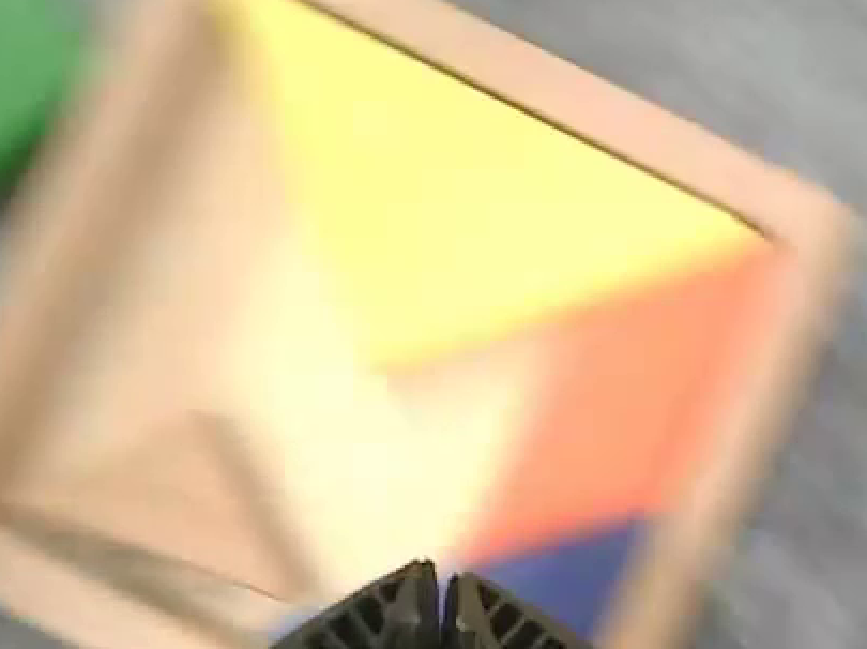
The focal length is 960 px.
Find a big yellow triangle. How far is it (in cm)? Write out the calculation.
Pixel: (463, 219)
Edge pixels: (360, 351), (487, 94)
Span in the image = √((487 − 360)² + (351 − 94)²) = 287 px
Actual span ≈ 4.8 cm
Depth = focal length × actual span ÷ span in the image = 960 × 4.8 ÷ 287 = 16.1 cm
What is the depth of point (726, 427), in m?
0.160
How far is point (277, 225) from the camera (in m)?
0.165
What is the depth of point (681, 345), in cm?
16.0
